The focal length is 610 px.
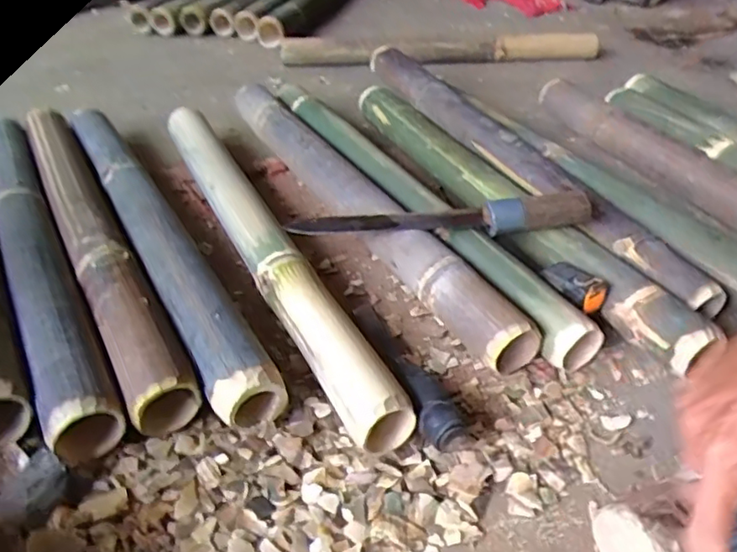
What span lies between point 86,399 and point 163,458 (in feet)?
0.251

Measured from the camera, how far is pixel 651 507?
0.399 meters

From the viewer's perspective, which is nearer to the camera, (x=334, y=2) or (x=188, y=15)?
(x=188, y=15)

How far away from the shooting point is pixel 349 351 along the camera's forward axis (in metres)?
0.506

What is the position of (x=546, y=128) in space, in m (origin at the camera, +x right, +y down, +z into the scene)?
(0.277, -0.229, 0.942)

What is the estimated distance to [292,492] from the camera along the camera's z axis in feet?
1.551

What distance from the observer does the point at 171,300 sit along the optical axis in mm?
564

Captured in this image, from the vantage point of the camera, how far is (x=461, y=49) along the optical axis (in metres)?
1.213

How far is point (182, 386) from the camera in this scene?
18.90 inches

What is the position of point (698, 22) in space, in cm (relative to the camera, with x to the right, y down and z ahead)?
(69.4, -53.4, 127.6)

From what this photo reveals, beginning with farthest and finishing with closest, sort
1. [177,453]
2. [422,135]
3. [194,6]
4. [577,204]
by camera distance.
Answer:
[194,6], [422,135], [577,204], [177,453]

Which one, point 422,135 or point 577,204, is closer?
point 577,204

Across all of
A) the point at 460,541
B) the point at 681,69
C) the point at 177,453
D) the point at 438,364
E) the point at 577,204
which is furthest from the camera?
the point at 681,69

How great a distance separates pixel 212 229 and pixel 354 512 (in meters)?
0.417

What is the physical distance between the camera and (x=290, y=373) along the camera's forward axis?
0.564m

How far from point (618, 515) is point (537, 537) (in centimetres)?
7.0

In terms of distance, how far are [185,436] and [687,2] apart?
4.750 feet

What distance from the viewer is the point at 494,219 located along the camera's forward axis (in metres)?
0.631

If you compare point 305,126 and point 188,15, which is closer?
point 305,126

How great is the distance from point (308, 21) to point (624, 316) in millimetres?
1289

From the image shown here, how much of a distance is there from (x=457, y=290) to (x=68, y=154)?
0.561 metres

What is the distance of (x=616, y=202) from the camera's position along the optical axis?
2.230 feet

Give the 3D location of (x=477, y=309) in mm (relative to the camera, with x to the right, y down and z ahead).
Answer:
(97, 30, 543)
